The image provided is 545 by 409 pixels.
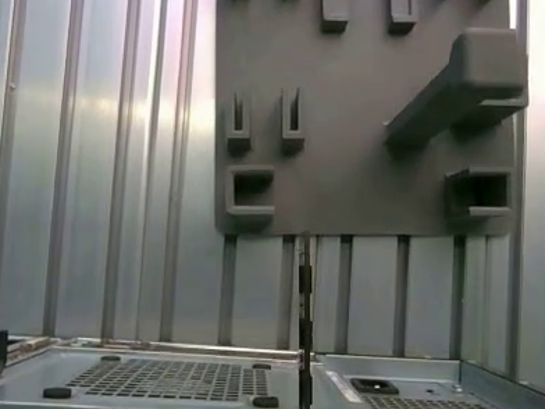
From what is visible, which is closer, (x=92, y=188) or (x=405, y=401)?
(x=405, y=401)

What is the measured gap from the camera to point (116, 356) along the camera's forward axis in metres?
0.301

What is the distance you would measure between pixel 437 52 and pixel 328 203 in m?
0.131

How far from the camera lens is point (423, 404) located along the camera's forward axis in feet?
0.951

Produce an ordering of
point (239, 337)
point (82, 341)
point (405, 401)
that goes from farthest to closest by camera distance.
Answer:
point (239, 337)
point (82, 341)
point (405, 401)

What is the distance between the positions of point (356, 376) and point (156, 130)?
0.698ft

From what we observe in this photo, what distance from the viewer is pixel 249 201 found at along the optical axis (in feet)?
1.173

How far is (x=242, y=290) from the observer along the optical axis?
0.370m

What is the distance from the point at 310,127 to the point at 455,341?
0.177m

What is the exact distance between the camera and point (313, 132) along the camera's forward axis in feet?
1.247

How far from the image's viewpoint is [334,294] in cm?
37.3

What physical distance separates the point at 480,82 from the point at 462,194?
0.436 feet

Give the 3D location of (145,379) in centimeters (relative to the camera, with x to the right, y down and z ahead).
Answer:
(-5.8, 8.0, 24.8)

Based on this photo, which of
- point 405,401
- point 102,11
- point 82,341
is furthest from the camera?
point 102,11

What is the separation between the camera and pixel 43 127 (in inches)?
14.90

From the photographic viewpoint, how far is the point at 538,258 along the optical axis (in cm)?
38.1

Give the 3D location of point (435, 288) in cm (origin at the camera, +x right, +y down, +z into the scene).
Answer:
(11.2, 5.8, 37.7)

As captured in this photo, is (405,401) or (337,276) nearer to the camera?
(405,401)

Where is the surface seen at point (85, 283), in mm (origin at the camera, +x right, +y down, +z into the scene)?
(-125, 53, 366)

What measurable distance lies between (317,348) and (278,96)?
17.3 centimetres

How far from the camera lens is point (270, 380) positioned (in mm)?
261

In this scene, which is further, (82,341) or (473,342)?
(473,342)

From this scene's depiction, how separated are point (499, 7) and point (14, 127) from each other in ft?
1.142
